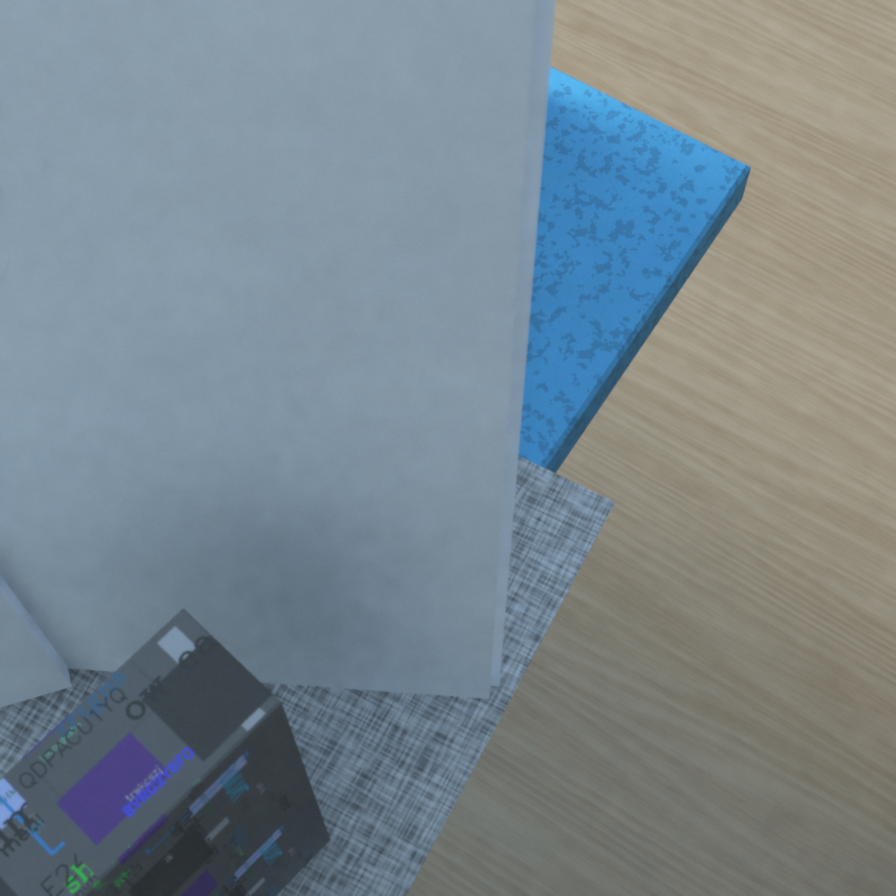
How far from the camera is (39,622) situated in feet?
1.86

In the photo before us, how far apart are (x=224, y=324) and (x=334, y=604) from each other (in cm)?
18.5

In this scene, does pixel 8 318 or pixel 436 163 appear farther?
pixel 8 318

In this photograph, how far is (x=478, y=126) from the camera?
0.935ft

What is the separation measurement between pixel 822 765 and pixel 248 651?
0.76 metres

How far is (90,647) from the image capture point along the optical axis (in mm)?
589

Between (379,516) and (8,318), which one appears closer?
(8,318)

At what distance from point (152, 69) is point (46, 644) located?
344 mm

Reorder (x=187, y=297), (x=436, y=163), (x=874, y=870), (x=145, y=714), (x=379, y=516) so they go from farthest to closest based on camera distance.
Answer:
(x=874, y=870), (x=379, y=516), (x=145, y=714), (x=187, y=297), (x=436, y=163)

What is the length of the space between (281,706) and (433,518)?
69 millimetres

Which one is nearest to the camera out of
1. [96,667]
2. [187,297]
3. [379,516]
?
[187,297]

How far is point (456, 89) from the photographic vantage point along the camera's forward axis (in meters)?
0.28

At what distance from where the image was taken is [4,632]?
54.4 centimetres

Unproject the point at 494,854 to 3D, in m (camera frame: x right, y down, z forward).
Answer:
(0.035, 0.309, 1.194)

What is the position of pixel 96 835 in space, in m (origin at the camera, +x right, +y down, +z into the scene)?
(-0.091, 0.101, 0.408)

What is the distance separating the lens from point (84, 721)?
42.1 cm

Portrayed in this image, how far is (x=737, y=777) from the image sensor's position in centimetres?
121.8

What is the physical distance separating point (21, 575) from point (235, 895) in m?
0.13

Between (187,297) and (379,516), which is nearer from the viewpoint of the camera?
(187,297)

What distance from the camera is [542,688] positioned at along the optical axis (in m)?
1.25

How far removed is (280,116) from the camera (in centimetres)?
28.7

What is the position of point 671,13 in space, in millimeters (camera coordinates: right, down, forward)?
(220, -428, 1545)

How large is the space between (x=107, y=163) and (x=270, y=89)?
0.142 ft
